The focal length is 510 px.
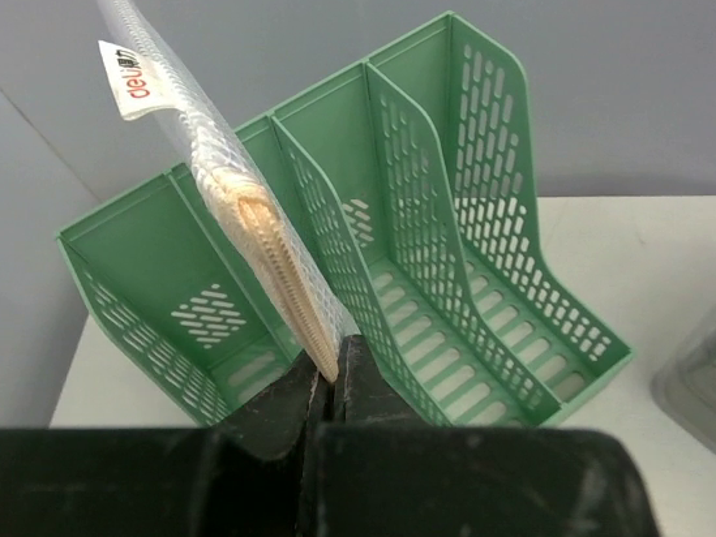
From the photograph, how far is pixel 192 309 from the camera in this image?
454 millimetres

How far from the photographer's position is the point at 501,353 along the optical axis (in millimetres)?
462

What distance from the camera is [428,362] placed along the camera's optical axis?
53.5cm

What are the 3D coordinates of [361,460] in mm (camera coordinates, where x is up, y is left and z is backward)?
(-12, 0, -33)

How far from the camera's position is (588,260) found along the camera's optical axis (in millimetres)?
577

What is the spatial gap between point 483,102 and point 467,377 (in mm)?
267

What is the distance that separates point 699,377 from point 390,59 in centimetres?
35.8

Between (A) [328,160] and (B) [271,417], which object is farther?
(A) [328,160]

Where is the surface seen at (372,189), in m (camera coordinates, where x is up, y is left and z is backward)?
(0.074, -0.014, -0.486)

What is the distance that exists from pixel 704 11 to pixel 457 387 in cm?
39.6

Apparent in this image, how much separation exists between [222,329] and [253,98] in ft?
0.80

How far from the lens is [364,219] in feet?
1.70

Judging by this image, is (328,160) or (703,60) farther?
(703,60)

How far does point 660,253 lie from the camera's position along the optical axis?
0.57 meters

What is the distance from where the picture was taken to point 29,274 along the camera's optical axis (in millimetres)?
563

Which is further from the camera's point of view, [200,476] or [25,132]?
[25,132]

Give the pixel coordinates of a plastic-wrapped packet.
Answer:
(232, 192)

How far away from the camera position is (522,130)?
392 millimetres
